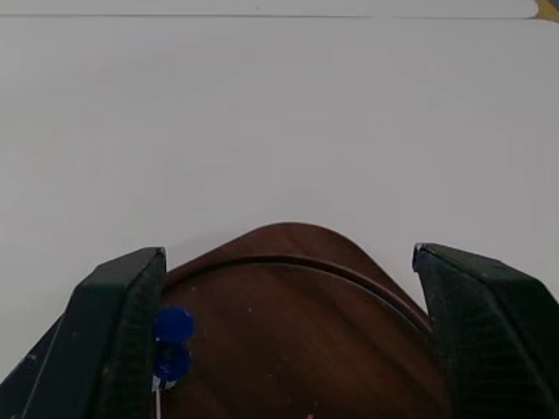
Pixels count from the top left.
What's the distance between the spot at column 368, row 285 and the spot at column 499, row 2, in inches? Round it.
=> ~10 in
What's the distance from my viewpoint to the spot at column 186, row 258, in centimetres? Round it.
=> ~21 cm
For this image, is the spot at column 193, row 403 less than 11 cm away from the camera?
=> no
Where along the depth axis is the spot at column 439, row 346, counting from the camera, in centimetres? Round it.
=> ~10 cm
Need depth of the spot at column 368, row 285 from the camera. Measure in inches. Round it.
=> ~8 in
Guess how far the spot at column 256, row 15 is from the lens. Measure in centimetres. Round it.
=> ~32 cm
